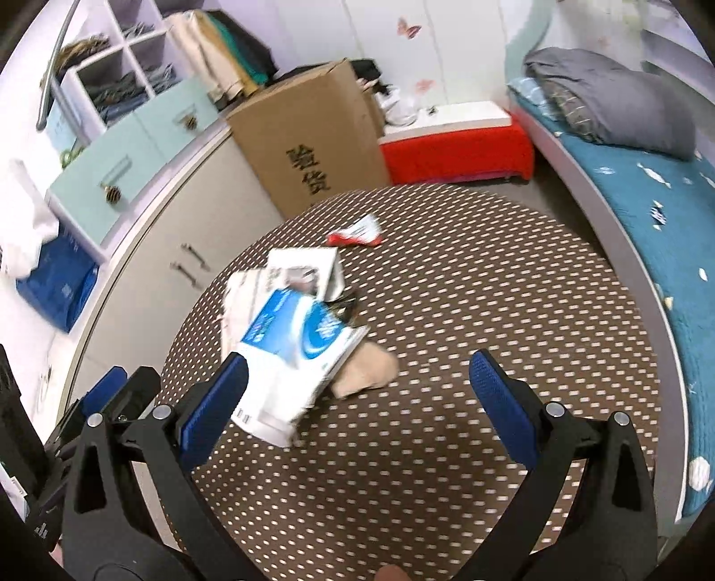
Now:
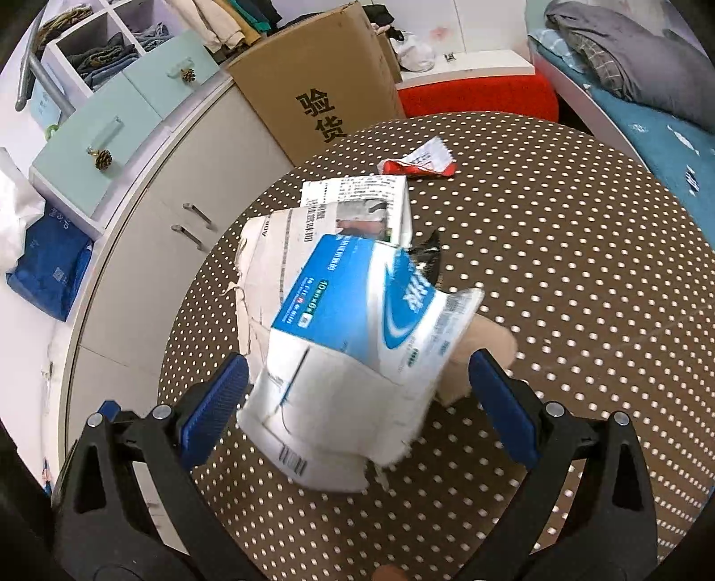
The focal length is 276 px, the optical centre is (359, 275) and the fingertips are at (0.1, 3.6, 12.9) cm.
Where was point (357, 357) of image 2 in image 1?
[284, 361]
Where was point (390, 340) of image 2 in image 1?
[307, 354]
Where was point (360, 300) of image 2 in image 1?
[289, 328]
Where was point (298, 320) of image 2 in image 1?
[254, 337]
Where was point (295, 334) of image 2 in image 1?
[252, 345]
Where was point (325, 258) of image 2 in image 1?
[274, 304]
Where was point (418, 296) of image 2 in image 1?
[328, 329]
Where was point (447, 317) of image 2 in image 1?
[342, 342]
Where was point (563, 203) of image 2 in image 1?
[461, 263]
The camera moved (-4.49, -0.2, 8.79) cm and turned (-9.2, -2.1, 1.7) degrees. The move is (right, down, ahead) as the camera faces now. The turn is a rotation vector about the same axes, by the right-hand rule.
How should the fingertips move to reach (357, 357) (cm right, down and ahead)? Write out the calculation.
Match in image 1: (284, 361)
Lens distortion: too large to triangulate
Depth by eye ≈ 10.5 cm
Right of the camera = (x - centre x) × depth / focal length = (357 - 359) × 10.5 / 276 = -0.1 cm
Down from the camera = (y - centre y) × depth / focal length = (357 - 275) × 10.5 / 276 = 3.1 cm
Offset = (right, down, depth) - fingertips = (-0.1, 3.1, 10.5) - (0.1, 3.6, 12.9) = (-0.2, -0.5, -2.4) cm
Between the fingers? maybe
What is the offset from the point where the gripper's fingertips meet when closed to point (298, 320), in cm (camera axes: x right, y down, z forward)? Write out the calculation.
Match in image 1: (254, 337)
Lens distortion: too large to triangulate
Depth by eye ≈ 11.9 cm
Right of the camera = (x - centre x) × depth / focal length = (298 - 359) × 11.9 / 276 = -2.6 cm
Down from the camera = (y - centre y) × depth / focal length = (320 - 275) × 11.9 / 276 = 1.9 cm
Offset = (right, down, depth) - fingertips = (-2.6, 1.9, 11.9) - (0.1, 3.6, 12.9) = (-2.7, -1.7, -1.0) cm
Between the fingers? no
